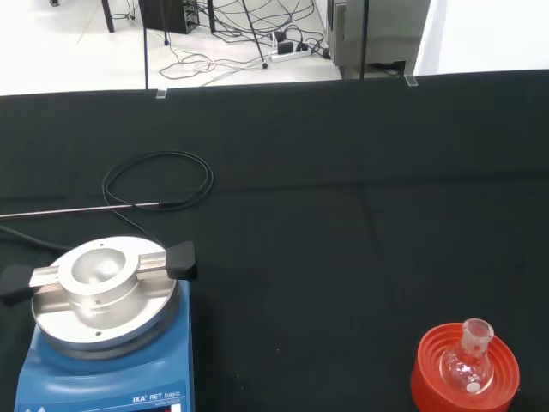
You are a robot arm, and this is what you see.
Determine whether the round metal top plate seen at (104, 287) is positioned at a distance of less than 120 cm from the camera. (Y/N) Y.
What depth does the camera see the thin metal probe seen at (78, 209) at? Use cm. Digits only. 76.9
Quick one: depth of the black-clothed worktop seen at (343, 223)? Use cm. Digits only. 73.1
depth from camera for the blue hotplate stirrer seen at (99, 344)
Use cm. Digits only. 48.7
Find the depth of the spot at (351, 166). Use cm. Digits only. 83.5
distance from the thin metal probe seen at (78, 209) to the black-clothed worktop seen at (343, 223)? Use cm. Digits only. 38.5
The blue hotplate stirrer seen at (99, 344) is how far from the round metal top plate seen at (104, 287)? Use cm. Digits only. 5.2
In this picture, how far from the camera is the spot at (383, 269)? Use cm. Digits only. 66.3
